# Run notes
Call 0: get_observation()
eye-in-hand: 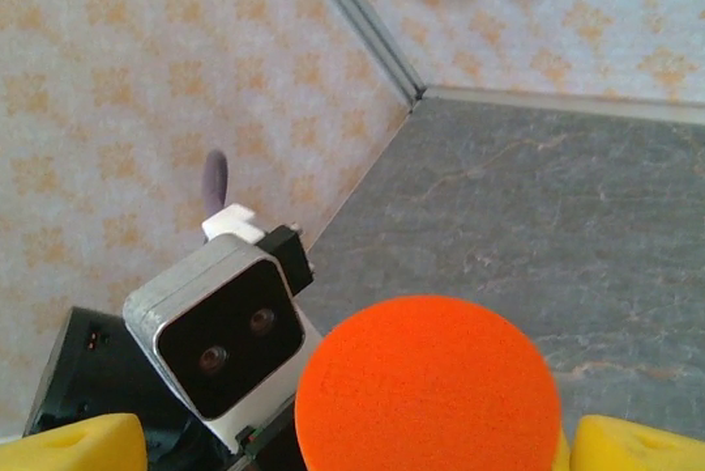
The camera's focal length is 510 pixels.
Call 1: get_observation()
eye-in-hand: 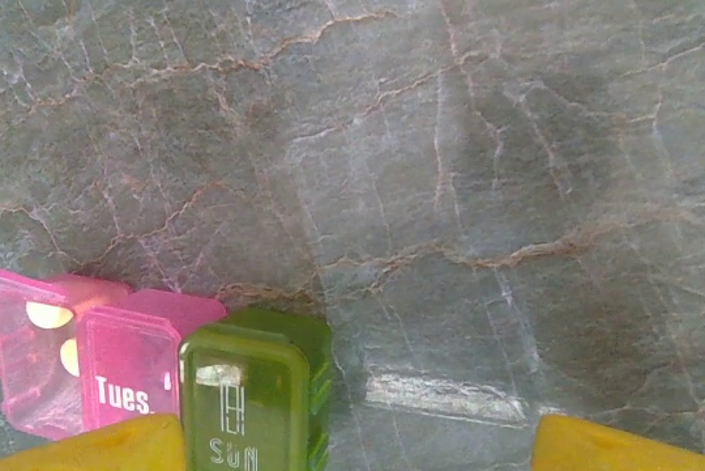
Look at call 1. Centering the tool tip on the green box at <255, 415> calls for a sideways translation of 0.021 m to the left.
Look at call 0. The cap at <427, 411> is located 0.014 m from the end effector's fingertips.
